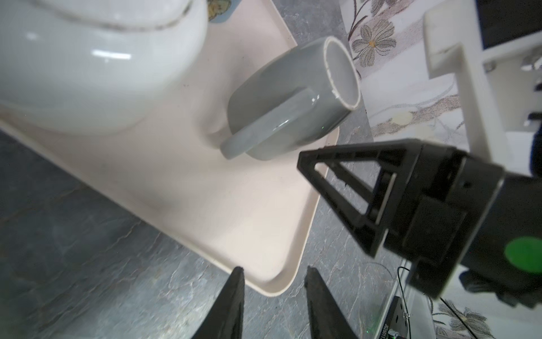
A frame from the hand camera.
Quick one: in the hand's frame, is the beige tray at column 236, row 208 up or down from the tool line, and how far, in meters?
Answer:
You'd move 0.022 meters down.
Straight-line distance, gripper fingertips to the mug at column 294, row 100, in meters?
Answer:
I estimate 0.098 meters.
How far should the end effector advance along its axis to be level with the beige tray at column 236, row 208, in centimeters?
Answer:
That'd be 7.6 centimeters.
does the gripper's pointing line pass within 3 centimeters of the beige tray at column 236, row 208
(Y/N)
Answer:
N
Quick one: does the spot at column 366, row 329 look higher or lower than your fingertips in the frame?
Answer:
In the frame, the spot at column 366, row 329 appears lower than the fingertips.
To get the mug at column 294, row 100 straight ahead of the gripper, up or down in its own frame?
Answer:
You'd move up.
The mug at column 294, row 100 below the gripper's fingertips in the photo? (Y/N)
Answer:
N.
